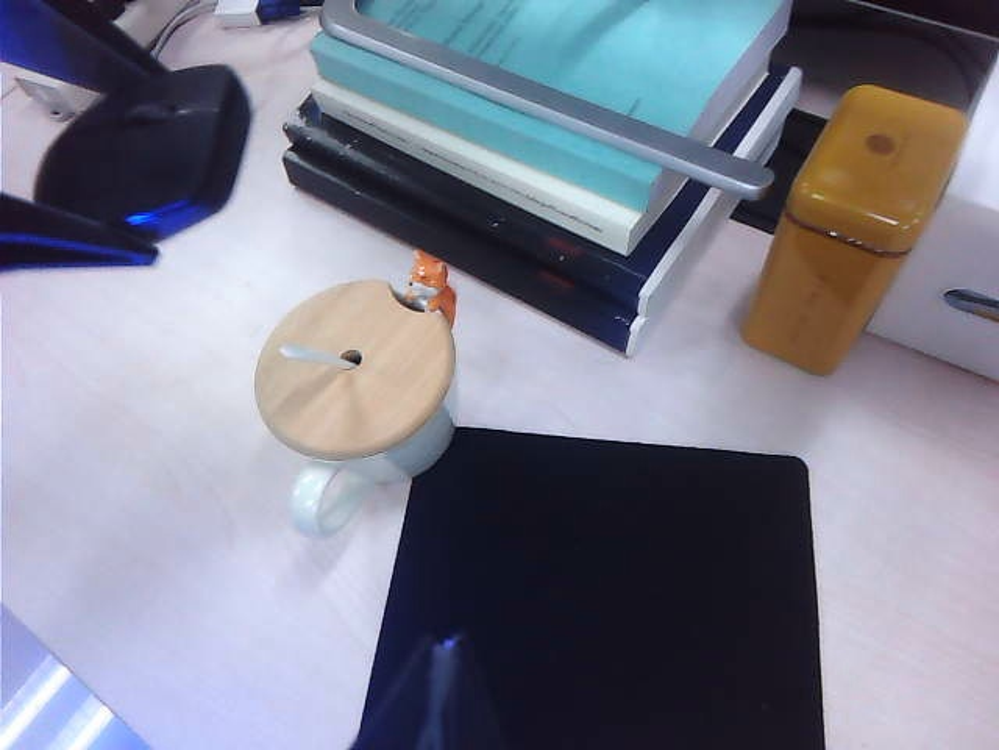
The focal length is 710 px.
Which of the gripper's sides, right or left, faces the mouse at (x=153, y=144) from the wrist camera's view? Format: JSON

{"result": "left"}

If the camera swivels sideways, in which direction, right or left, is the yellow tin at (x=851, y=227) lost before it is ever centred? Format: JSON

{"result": "left"}

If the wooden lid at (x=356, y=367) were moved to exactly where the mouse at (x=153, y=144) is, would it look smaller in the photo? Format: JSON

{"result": "no"}

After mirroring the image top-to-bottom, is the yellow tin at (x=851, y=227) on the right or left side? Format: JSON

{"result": "right"}

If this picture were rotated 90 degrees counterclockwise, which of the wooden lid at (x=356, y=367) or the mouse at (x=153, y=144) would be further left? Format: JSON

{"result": "the mouse"}

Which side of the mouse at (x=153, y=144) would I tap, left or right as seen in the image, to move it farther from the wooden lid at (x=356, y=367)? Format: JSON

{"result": "right"}

